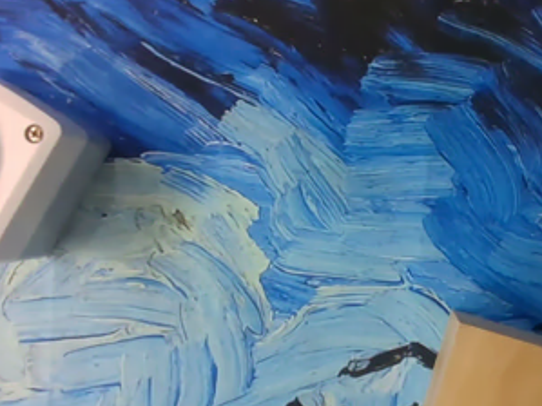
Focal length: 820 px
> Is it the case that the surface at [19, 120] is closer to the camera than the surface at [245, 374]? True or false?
true
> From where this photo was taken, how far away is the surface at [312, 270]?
16.7 inches
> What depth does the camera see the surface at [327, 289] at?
16.6 inches
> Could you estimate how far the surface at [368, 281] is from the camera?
16.5 inches
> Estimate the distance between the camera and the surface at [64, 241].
17.3 inches
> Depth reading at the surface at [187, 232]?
17.0 inches
